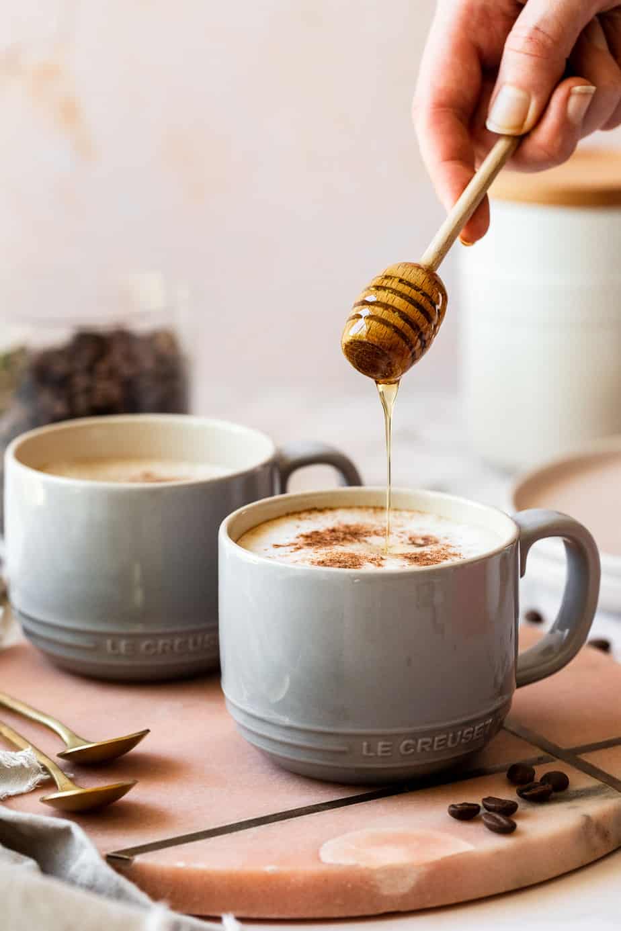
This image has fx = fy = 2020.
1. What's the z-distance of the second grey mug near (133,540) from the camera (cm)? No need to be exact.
69 centimetres
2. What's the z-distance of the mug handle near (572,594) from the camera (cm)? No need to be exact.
66 centimetres
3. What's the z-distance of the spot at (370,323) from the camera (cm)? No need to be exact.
61 centimetres
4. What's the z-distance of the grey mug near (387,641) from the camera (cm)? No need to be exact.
60 centimetres
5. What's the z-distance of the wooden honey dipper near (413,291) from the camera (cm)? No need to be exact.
62 centimetres
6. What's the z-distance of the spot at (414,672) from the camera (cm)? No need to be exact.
60 centimetres
